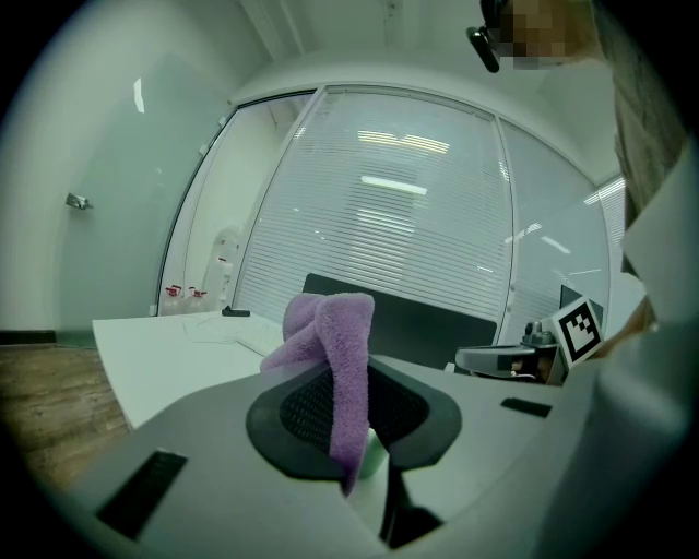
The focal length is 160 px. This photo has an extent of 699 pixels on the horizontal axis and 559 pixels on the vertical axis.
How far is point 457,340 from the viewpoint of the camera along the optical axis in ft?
1.790

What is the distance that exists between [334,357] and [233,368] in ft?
1.201

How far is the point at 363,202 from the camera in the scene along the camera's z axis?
2.297 feet

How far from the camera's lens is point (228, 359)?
1.051 ft

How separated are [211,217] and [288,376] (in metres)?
2.083

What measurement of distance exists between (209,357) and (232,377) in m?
0.087

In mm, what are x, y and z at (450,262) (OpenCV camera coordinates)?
(426, -62, 625)

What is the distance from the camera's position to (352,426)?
3.09 inches

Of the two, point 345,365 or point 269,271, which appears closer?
point 345,365

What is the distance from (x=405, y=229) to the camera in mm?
664

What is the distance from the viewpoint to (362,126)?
75.4cm

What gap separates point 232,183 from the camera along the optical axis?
1479 millimetres

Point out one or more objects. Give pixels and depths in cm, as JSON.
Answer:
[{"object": "cloth", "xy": [333, 356], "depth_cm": 8.7}]

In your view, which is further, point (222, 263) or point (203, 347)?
point (222, 263)

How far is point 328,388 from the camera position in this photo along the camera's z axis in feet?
0.267

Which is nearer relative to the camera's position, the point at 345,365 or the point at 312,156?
the point at 345,365

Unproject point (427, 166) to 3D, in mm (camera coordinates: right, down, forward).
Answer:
(390, -549, 680)

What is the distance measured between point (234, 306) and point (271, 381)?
86.3 cm
